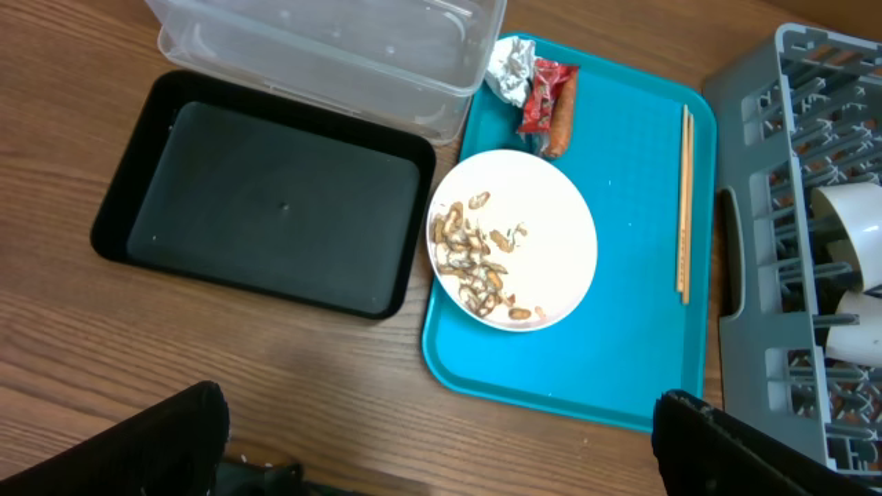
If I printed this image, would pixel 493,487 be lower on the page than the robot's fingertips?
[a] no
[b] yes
[b]
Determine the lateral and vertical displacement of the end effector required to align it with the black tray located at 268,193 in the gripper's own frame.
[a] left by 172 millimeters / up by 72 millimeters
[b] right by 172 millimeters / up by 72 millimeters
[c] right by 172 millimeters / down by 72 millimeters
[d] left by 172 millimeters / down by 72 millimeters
[d]
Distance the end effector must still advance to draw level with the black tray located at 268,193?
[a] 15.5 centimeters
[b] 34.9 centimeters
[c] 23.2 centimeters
[b]
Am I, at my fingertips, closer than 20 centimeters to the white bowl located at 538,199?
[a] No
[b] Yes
[a]
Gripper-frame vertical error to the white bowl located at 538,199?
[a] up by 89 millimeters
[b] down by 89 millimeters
[b]
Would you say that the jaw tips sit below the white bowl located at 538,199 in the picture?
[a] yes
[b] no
[a]
